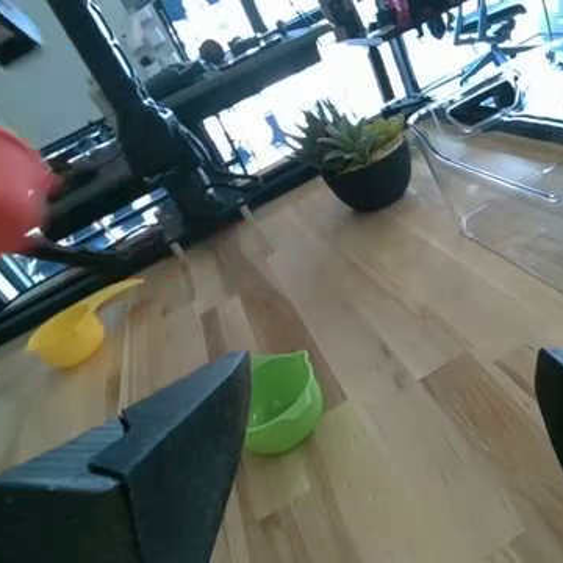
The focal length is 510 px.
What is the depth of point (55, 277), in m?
0.77
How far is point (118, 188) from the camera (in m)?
0.83
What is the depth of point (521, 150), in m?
0.55
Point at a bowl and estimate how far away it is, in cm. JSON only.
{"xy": [290, 423], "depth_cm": 30.1}
